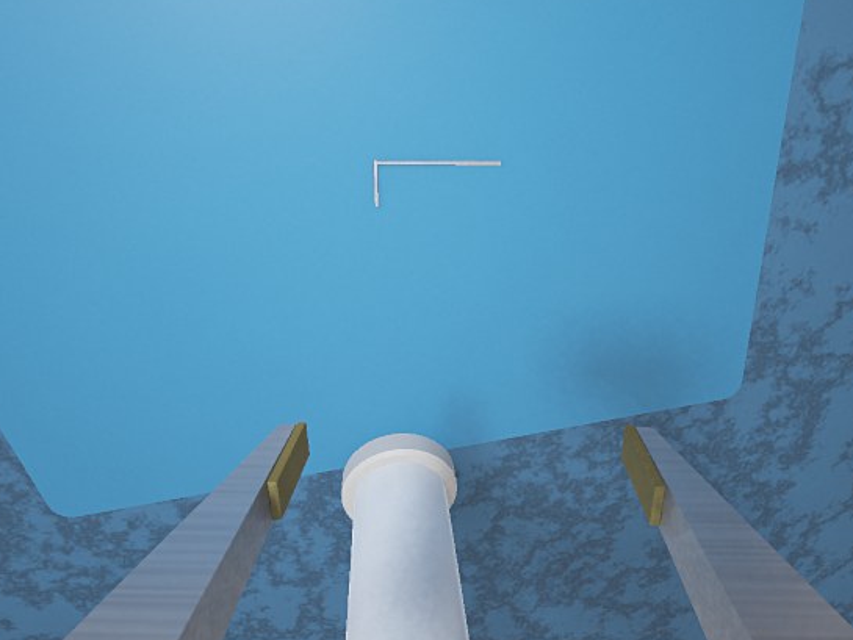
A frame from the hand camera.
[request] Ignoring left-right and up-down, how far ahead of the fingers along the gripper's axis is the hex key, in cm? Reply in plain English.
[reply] For the fingertips to be even with the hex key, the arm must advance 21.1 cm.
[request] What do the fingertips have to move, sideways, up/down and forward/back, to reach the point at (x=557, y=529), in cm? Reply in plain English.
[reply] The hand-frame displacement from the fingertips to the point at (x=557, y=529) is 8.8 cm right, 29.2 cm down and 26.8 cm forward.
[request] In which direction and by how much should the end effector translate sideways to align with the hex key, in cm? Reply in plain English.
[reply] With respect to the gripper tips, the lateral displacement of the hex key is 2.5 cm left.
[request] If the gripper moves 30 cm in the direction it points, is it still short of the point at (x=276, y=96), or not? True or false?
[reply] False
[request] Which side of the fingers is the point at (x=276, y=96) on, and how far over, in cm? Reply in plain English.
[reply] I need to move sideways to line up with the point at (x=276, y=96), and the move is 10.6 cm left.
